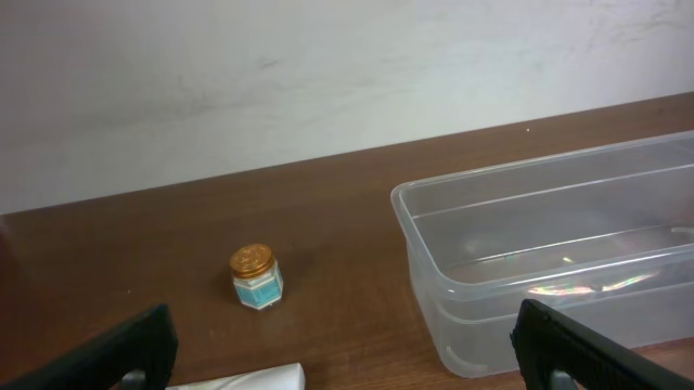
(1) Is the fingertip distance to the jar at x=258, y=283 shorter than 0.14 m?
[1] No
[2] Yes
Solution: 1
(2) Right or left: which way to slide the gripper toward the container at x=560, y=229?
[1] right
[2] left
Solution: 1
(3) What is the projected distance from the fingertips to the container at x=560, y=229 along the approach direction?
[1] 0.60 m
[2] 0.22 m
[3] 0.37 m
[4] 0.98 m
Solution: 2
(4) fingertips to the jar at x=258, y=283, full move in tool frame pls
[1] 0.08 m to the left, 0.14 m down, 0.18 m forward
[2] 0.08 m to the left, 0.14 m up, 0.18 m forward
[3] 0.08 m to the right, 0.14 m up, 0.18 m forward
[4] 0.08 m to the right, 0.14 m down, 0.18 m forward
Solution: 1
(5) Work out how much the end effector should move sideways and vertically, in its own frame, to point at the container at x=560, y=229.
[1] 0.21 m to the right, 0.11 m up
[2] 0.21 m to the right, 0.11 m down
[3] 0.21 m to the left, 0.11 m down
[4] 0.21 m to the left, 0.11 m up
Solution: 2
